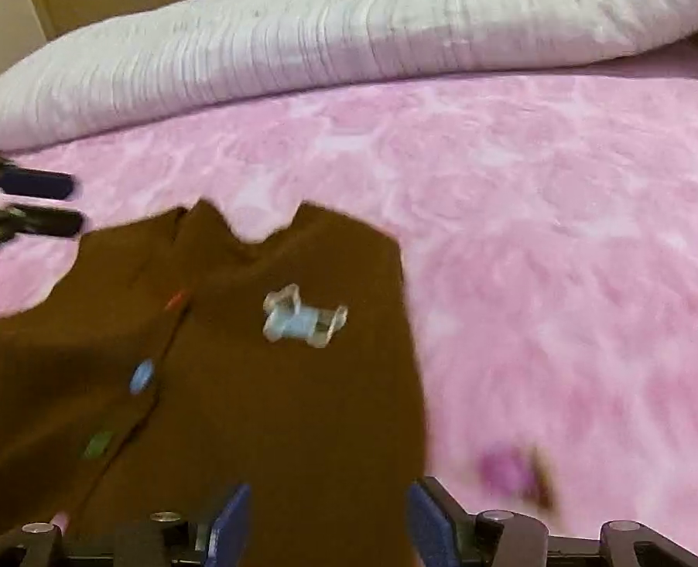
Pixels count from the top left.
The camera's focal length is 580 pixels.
Depth reading at the spot at pixel (522, 552)? (Unit: mm)
Answer:
79
For my depth test, please say which of the pink bed at (674, 281) and the spot at pixel (455, 146) is the farther object.
Answer:
spot at pixel (455, 146)
From where the camera is, is the spot at pixel (121, 243) the more distant one compared to the spot at pixel (368, 144)?
Answer:
No.
Could you check if the spot at pixel (675, 521) is closer to the camera than 100 millimeters?
Answer:
No.
